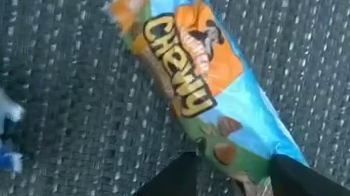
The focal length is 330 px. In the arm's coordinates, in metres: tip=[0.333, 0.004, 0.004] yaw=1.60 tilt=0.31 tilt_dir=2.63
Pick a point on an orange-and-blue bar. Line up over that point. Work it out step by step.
Orange-and-blue bar: pixel (202, 112)
Going straight down, the gripper lands at: (237, 164)
Offset right in the picture ~ -0.011 m
Offset up in the picture ~ 0.017 m
Picture right, in the arm's axes = (cos(yaw), sin(yaw)) = (cos(1.60), sin(1.60)) = (-0.029, 1.000)
Picture up, in the arm's axes = (-sin(yaw), cos(yaw)) = (-1.000, -0.029)
Move = offset right * picture right + offset up * picture up = -0.011 * (-0.029, 1.000) + 0.017 * (-1.000, -0.029) = (-0.017, -0.011) m
New position = tip + move = (0.333, 0.004) + (-0.017, -0.011) = (0.316, -0.007) m
Distance to move = sqrt((-0.017)**2 + (-0.011)**2) = 0.02025 m
Lined up to begin with (within 0.02 m)? 0.02025 >= 0.02, so no
